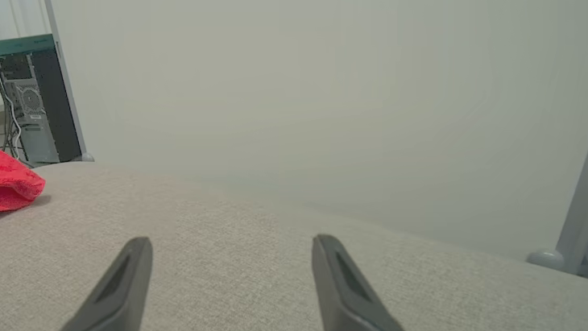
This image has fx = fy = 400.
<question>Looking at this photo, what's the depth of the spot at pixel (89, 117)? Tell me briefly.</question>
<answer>Its depth is about 90.9 centimeters.</answer>
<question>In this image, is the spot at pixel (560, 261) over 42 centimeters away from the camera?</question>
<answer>Yep.</answer>
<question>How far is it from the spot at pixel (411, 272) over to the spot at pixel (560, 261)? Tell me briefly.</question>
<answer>Roughly 38.0 centimeters in a straight line.</answer>
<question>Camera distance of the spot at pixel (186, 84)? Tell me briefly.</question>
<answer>74.0 centimeters from the camera.</answer>
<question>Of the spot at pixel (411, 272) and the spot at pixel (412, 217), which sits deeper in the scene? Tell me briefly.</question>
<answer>The spot at pixel (412, 217) is deeper.</answer>
